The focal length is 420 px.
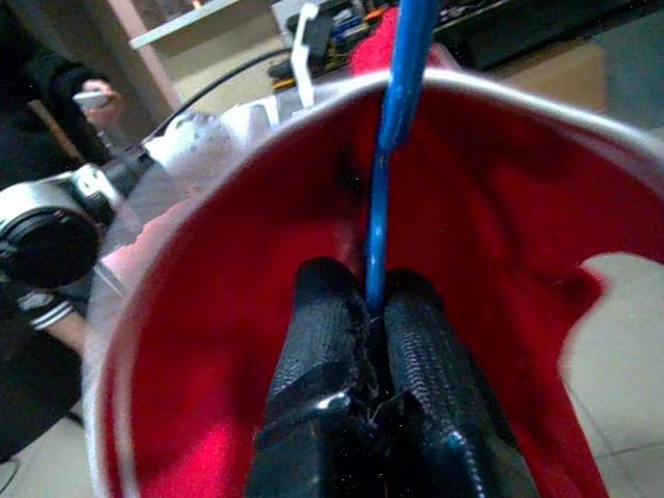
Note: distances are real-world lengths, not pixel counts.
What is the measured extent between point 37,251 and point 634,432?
106.1 centimetres

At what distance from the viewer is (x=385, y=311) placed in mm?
77

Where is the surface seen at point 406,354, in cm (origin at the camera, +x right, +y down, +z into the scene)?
(1.2, 1.7, 6.5)

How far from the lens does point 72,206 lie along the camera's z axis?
32.3 cm

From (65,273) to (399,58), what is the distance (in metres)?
0.345

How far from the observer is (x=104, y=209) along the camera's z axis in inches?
13.36

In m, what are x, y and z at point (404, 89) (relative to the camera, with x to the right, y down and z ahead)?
(0.013, -0.028, 0.075)

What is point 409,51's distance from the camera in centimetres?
7.1

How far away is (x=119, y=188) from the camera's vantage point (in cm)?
34.1

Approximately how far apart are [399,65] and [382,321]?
4.5cm

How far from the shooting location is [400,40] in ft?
0.236

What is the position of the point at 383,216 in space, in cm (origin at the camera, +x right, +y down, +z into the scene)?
(1.1, -0.5, 8.5)

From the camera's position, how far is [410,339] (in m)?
0.067

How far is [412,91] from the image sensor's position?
76 mm

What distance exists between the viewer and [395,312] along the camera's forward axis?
0.240ft
